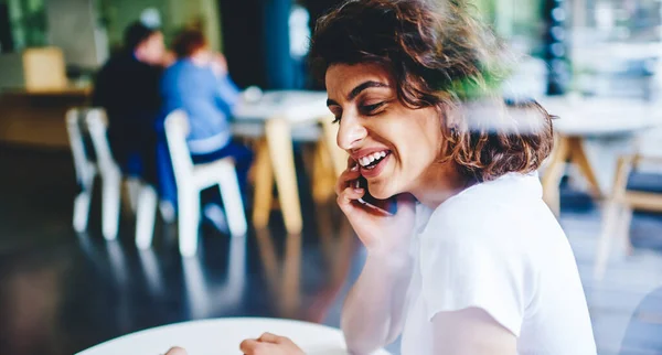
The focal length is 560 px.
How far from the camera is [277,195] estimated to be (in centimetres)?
396

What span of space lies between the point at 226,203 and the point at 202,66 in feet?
2.68

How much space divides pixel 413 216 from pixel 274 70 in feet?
18.8

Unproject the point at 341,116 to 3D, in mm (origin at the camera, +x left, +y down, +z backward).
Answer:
(-13, -74, -679)

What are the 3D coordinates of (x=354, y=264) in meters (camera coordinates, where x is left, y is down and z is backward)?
(-0.12, 0.43, -2.80)

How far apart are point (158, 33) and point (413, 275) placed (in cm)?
320

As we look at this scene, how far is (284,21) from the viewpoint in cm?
626

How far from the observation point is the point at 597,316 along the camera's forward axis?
6.82 feet

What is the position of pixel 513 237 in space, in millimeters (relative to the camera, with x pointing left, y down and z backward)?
(-185, 61, -569)

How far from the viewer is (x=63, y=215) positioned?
397 centimetres

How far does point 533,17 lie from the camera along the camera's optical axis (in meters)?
3.21

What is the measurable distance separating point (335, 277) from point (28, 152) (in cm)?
550

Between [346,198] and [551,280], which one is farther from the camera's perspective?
[346,198]

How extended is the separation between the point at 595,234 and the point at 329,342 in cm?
241

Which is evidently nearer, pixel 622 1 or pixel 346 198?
pixel 346 198

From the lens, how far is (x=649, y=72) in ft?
12.4

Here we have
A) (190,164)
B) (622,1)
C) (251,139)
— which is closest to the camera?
(190,164)

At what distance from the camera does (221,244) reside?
3193 mm

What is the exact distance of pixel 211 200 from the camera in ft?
11.4

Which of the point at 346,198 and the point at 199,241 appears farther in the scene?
the point at 199,241

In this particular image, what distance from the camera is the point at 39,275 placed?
2.86m

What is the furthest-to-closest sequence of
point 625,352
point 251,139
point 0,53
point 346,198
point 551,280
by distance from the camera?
point 0,53
point 251,139
point 625,352
point 346,198
point 551,280

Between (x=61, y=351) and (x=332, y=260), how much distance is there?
51.6 inches
